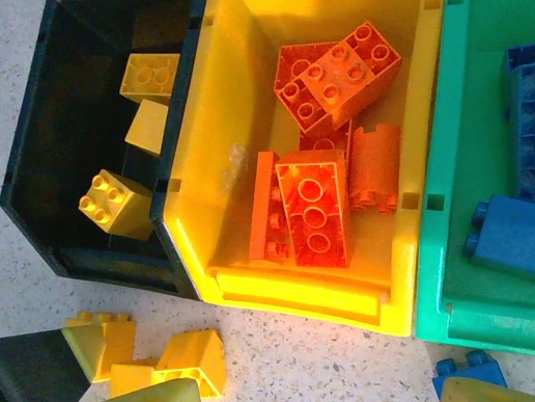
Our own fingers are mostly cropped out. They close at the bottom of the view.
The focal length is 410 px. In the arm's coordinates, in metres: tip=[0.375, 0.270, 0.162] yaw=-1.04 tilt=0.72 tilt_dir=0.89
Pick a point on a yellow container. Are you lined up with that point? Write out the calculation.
Yellow container: at (302, 295)
Spot straight below the gripper: (396, 360)
Offset right in the image ≈ -0.042 m
Offset up in the image ≈ 0.035 m
Image right, in the arm's axes = (cos(yaw), sin(yaw)) = (cos(-1.04), sin(-1.04)) = (0.506, -0.862)
Image up, in the arm's axes = (-sin(yaw), cos(yaw)) = (0.862, 0.506)
Move = offset right × image right + offset up × image up = -0.042 × (0.506, -0.862) + 0.035 × (0.862, 0.506) = (0.009, 0.054) m
New position = tip + move = (0.375, 0.270) + (0.009, 0.054) = (0.384, 0.324) m
Length of the move = √(0.009² + 0.054²) = 0.055 m
Lined up (within 0.02 m)? 0.055 ≥ 0.02, so no
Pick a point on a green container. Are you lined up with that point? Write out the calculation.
Green container: at (446, 203)
Spot straight below the gripper: (396, 360)
Offset right in the image ≈ 0.032 m
Offset up in the image ≈ 0.064 m
Image right, in the arm's axes = (cos(yaw), sin(yaw)) = (cos(-1.04), sin(-1.04)) = (0.506, -0.862)
Image up, in the arm's axes = (-sin(yaw), cos(yaw)) = (0.862, 0.506)
Move = offset right × image right + offset up × image up = 0.032 × (0.506, -0.862) + 0.064 × (0.862, 0.506) = (0.071, 0.005) m
New position = tip + move = (0.375, 0.270) + (0.071, 0.005) = (0.446, 0.275) m
Length of the move = √(0.071² + 0.005²) = 0.071 m
Lined up (within 0.02 m)? 0.071 ≥ 0.02, so no
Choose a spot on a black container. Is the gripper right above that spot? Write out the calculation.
Black container: at (32, 151)
Spot straight below the gripper: (396, 360)
Offset right in the image ≈ -0.204 m
Offset up in the image ≈ 0.125 m
Image right, in the arm's axes = (cos(yaw), sin(yaw)) = (cos(-1.04), sin(-1.04)) = (0.506, -0.862)
Image up, in the arm's axes = (-sin(yaw), cos(yaw)) = (0.862, 0.506)
Move = offset right × image right + offset up × image up = -0.204 × (0.506, -0.862) + 0.125 × (0.862, 0.506) = (0.005, 0.239) m
New position = tip + move = (0.375, 0.270) + (0.005, 0.239) = (0.380, 0.509) m
Length of the move = √(0.005² + 0.239²) = 0.239 m
Lined up (within 0.02 m)? 0.239 ≥ 0.02, so no
